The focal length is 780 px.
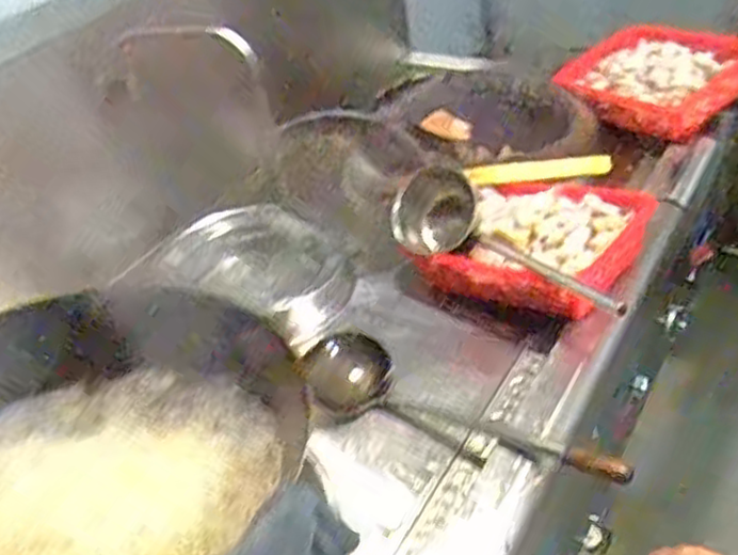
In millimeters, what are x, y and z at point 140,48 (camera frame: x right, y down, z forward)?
(-323, -324, 1265)

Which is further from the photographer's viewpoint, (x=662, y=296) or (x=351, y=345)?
(x=662, y=296)

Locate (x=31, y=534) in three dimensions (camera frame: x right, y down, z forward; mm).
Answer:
(-332, 259, 803)

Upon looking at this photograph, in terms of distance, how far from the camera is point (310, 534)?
657 millimetres

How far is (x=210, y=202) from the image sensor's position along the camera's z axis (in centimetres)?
136.5

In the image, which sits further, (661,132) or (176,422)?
(661,132)

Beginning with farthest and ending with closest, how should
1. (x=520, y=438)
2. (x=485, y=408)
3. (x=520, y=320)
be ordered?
1. (x=520, y=320)
2. (x=485, y=408)
3. (x=520, y=438)

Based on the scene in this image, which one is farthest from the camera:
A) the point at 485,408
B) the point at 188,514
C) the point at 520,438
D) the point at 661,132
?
the point at 661,132

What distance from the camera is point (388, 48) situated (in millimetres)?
2033

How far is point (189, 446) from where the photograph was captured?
87.5 centimetres

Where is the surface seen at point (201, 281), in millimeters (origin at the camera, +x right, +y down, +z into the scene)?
(-276, 14, 1388)

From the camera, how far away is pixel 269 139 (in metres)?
1.328

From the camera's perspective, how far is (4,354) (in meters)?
0.974

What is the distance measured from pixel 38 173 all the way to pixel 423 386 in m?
0.695

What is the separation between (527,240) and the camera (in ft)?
3.733

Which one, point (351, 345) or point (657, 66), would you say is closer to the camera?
point (351, 345)

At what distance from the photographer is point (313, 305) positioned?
1.260m

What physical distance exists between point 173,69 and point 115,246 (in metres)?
0.296

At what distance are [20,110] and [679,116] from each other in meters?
1.128

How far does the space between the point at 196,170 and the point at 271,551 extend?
2.732ft

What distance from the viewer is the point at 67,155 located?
132.6 cm

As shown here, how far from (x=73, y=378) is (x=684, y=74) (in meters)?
1.228

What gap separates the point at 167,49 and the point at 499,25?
1395mm
